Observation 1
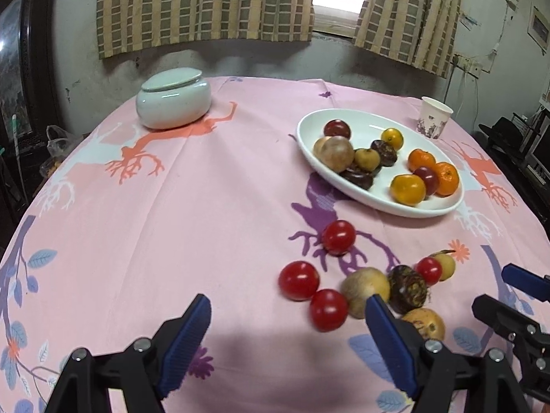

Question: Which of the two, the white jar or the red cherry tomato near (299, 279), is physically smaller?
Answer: The red cherry tomato

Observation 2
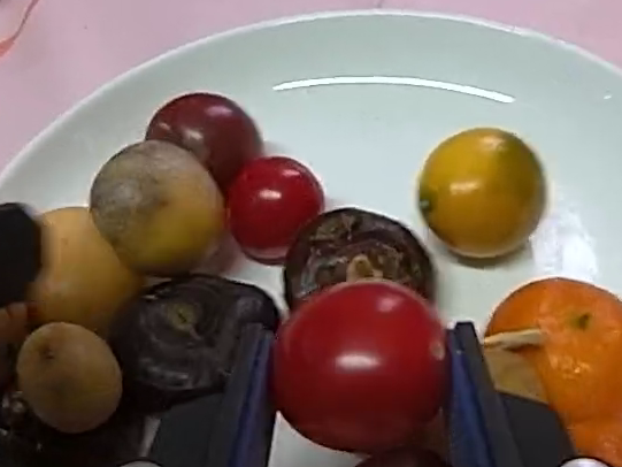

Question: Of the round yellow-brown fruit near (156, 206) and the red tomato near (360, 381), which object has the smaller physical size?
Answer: The red tomato

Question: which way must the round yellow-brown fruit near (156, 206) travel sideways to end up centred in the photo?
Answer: Right

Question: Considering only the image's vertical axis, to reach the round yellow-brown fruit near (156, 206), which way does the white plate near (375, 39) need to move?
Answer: Down

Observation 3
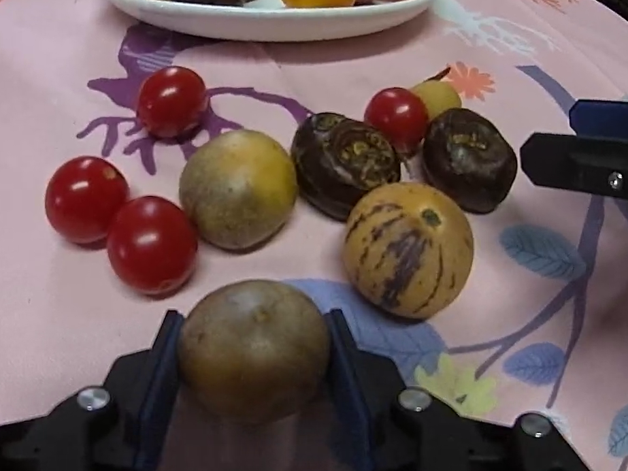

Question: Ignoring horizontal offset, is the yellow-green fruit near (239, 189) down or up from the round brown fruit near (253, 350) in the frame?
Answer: Up

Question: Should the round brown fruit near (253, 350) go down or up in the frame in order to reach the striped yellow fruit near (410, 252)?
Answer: Up

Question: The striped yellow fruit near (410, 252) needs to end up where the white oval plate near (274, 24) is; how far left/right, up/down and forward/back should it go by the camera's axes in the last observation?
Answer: 31 mm to the left, 103 mm up, 83 mm forward

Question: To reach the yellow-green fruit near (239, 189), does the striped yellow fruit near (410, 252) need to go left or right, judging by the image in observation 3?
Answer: Left

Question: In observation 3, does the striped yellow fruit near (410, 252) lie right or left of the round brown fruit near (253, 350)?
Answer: Right

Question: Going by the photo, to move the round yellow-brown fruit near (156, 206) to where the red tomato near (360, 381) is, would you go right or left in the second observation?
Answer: Right

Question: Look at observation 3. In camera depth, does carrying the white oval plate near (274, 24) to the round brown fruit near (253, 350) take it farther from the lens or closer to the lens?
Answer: Closer

